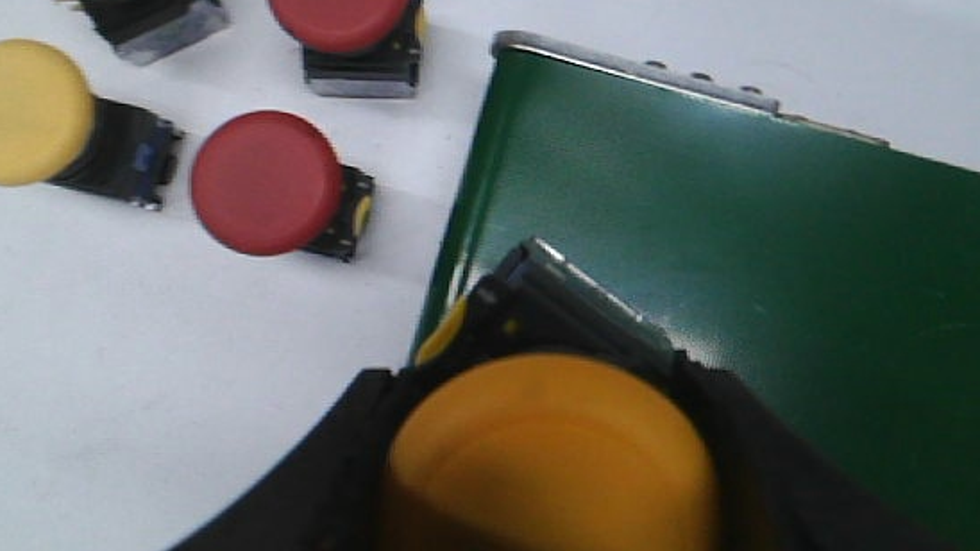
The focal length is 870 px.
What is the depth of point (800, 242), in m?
0.239
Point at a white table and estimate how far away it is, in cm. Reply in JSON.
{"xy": [145, 374], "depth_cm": 29.1}
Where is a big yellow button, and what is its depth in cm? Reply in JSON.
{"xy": [551, 514], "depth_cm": 9.4}
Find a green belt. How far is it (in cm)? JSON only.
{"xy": [823, 303], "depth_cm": 23.8}
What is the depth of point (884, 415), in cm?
23.5
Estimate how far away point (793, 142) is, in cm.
24.1
